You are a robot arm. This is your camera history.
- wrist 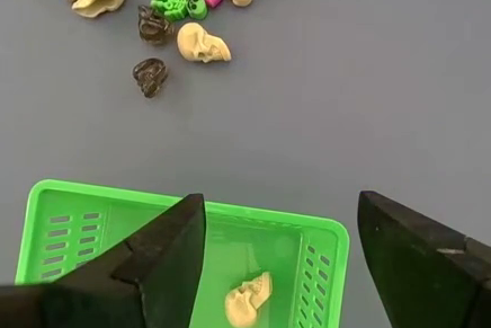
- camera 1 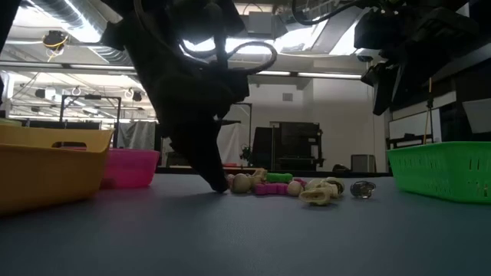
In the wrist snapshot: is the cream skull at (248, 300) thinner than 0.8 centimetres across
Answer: no
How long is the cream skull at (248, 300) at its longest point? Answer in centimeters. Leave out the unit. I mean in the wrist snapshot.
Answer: 3.0
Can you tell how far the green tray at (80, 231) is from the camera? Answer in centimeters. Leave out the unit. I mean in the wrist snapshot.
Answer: 20.7
